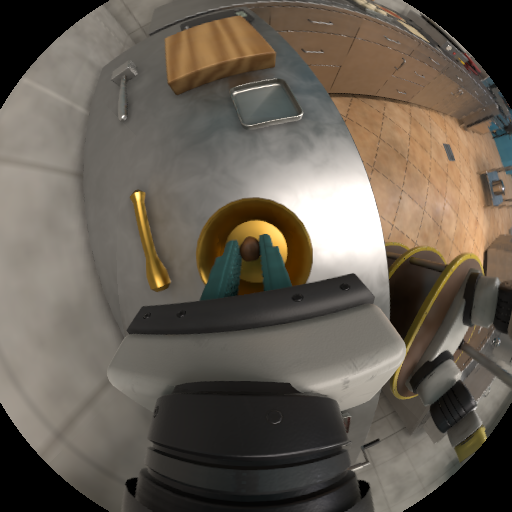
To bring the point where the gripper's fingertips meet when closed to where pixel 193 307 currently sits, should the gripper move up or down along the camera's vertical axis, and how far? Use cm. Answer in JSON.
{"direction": "down", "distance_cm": 3.2}

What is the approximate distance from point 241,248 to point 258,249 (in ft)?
0.055

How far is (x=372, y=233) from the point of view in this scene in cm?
26.5

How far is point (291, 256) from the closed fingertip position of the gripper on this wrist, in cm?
8.3

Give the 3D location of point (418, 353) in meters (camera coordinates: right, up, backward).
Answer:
(0.468, -0.281, -0.301)

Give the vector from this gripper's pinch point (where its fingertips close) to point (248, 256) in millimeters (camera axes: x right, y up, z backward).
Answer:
(-1, -9, 9)

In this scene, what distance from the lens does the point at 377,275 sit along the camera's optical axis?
0.275m

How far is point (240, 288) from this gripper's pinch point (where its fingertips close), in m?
0.084

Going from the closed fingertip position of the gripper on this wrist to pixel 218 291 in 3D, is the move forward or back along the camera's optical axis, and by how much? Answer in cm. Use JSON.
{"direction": "back", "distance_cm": 8.5}

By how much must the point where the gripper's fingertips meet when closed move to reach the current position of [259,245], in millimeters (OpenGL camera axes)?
(9, 1, 27)

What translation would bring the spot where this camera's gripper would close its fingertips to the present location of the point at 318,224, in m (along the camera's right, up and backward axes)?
(0.106, 0.042, -0.083)

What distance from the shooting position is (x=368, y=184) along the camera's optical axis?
9.98 inches

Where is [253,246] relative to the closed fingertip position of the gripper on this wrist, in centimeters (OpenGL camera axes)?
(0.4, 0.1, 1.2)

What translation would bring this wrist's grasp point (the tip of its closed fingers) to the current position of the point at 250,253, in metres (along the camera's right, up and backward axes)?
(0.001, -0.006, 0.010)

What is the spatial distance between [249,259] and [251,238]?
0.021 meters

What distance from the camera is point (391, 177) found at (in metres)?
1.054

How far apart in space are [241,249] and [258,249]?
1.7cm

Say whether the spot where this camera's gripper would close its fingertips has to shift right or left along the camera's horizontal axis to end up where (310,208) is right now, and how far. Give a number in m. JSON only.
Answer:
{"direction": "right", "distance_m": 0.092}

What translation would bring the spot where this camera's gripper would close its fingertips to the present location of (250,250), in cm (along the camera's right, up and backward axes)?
(0.1, -0.3, 1.1)

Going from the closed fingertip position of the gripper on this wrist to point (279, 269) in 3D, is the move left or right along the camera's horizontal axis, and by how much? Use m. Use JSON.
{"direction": "right", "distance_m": 0.021}
